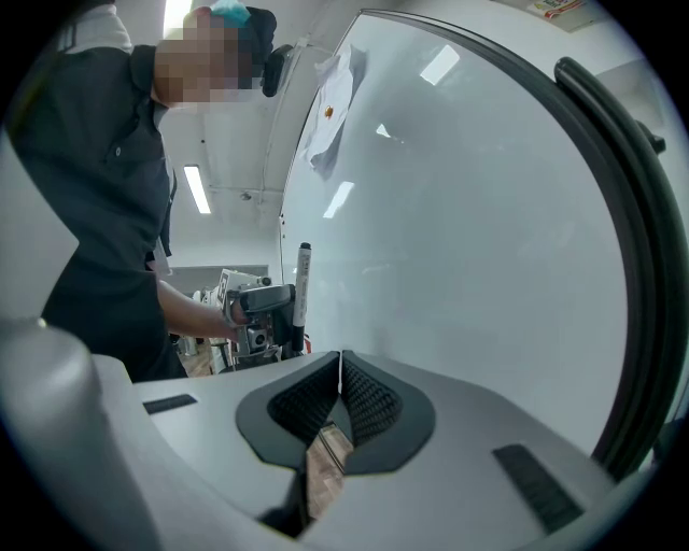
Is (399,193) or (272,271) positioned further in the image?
(272,271)

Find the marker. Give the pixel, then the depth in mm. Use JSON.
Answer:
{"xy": [301, 283], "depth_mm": 193}

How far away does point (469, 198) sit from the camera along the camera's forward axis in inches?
3.76

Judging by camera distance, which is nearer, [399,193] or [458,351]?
[458,351]

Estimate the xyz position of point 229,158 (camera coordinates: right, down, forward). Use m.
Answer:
(-1.594, -1.611, 1.698)

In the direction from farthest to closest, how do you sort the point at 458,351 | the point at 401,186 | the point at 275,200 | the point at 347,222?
the point at 275,200 → the point at 347,222 → the point at 401,186 → the point at 458,351

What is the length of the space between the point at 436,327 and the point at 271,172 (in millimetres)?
2850

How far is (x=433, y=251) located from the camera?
0.130 meters

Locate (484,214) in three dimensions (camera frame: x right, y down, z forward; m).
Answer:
(0.097, -0.041, 0.088)

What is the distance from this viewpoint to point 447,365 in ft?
0.388

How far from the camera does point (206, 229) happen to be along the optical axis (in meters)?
3.023

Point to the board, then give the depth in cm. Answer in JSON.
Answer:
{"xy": [462, 214], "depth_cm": 10.3}

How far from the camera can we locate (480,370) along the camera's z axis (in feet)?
0.301

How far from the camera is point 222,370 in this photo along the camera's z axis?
3.970ft

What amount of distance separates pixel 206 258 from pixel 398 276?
14.428 feet

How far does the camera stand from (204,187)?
2.001m

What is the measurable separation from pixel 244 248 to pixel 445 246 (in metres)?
4.199

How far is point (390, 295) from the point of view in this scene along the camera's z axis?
18.2cm

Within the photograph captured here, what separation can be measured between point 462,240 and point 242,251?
4216mm
